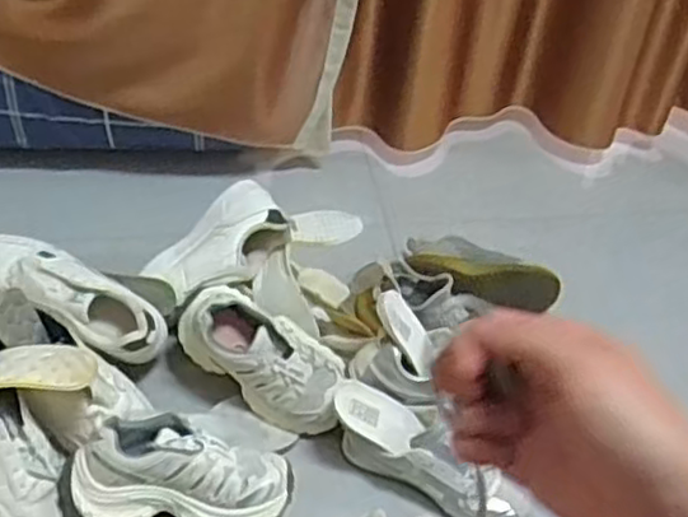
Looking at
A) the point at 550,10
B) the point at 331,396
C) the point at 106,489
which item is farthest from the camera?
the point at 550,10

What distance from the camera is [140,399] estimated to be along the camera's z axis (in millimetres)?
1096

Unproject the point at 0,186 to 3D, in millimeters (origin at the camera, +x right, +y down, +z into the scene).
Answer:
(-639, -134, 1523)

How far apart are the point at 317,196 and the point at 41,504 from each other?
778 mm

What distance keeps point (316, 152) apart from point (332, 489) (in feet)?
2.277

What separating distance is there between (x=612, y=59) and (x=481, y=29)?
0.273 meters

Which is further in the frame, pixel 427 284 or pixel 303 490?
pixel 427 284

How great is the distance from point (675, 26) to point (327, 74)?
0.684 metres

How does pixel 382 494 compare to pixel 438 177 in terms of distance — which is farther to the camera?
pixel 438 177

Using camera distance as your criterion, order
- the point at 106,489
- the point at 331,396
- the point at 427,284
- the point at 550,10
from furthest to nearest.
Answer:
the point at 550,10
the point at 427,284
the point at 331,396
the point at 106,489

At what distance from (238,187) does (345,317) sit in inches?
10.37

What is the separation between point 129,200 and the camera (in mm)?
1544

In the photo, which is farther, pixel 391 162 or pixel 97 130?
pixel 391 162

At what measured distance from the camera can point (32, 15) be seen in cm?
127.4

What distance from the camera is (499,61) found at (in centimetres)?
166.5

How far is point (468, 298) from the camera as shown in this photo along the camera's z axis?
124.4 cm

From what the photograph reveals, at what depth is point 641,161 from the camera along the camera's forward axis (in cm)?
178.0

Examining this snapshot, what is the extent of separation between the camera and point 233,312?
113.2 centimetres

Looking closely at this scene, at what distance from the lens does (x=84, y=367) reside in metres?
0.954

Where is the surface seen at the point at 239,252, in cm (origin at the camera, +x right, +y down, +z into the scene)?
(-15.3, -0.9, 120.9)

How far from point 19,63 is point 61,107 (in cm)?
10.6

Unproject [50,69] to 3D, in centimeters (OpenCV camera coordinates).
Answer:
(-49.1, -31.5, 136.1)

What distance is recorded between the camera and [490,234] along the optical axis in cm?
160.0
